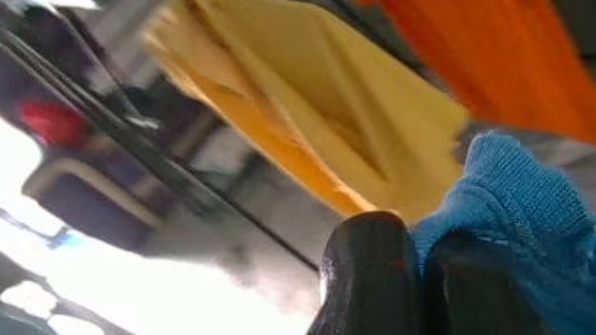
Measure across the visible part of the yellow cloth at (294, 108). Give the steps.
Physical span ≈ 22.9 cm
Edge pixels: (263, 153), (352, 29)
Span in the image = sqrt((352 - 263)^2 + (153 - 29)^2) = 153 px
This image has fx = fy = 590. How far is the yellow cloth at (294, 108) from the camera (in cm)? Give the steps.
Distance from the camera = focal length * physical span / span in the image = 590 * 22.9 / 153 = 88.3 cm
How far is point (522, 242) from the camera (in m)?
0.10
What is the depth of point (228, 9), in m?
0.78
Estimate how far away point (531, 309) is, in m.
0.07
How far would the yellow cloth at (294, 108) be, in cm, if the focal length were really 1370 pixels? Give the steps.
Distance from the camera = focal length * physical span / span in the image = 1370 * 22.9 / 153 = 205.1 cm
